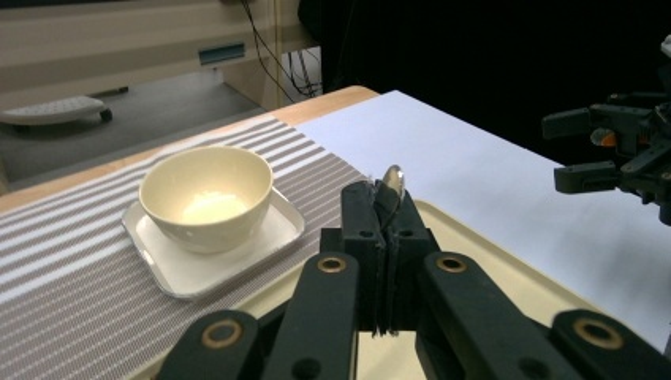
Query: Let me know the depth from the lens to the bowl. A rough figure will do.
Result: 372 mm
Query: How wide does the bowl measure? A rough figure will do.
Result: 114 mm
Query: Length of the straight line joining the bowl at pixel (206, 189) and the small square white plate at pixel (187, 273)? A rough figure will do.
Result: 95 mm
